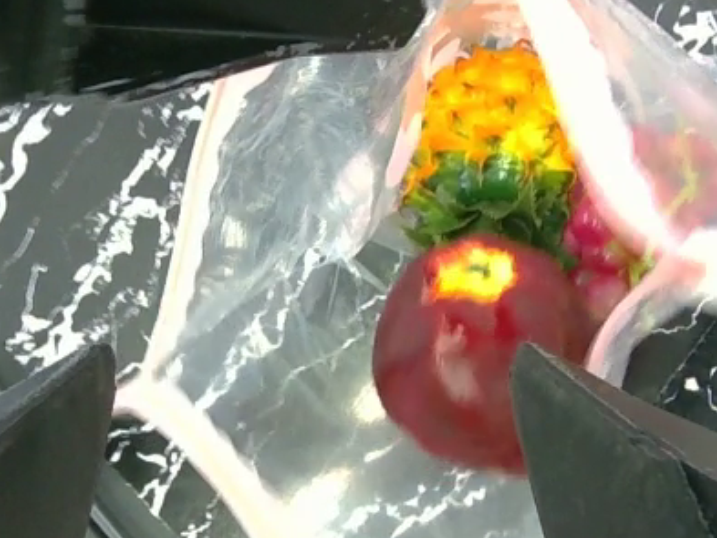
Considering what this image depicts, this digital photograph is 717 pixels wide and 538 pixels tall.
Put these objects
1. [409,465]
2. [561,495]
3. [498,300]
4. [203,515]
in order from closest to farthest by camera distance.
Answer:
[561,495] < [498,300] < [409,465] < [203,515]

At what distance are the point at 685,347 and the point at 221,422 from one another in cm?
27.3

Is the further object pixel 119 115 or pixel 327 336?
pixel 119 115

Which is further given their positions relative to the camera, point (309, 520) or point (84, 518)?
point (309, 520)

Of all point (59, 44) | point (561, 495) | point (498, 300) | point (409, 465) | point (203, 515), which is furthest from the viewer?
point (203, 515)

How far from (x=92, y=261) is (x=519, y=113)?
34.1 centimetres

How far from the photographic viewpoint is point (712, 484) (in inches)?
3.10

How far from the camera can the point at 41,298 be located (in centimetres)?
52.6

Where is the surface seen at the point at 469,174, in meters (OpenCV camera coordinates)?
(0.048, -0.041, 0.313)

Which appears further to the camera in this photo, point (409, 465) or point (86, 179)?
point (86, 179)

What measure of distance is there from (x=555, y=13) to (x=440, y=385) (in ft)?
0.399

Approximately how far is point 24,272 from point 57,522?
0.474 metres

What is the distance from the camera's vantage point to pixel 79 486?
4.94 inches

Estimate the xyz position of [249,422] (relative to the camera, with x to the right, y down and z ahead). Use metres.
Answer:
(-0.069, 0.096, 0.446)

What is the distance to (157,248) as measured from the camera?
1.649 ft

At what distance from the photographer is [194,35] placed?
0.118m

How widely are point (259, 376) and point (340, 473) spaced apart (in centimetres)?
8.0

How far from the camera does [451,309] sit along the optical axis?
8.44 inches

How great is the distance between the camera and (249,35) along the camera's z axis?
0.407 ft

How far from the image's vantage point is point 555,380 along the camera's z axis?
12.6 cm

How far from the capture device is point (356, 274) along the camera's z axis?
1.461ft

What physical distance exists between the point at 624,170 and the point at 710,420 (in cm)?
28.5

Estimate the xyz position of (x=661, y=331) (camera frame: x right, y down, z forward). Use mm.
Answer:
(158, 32, 381)
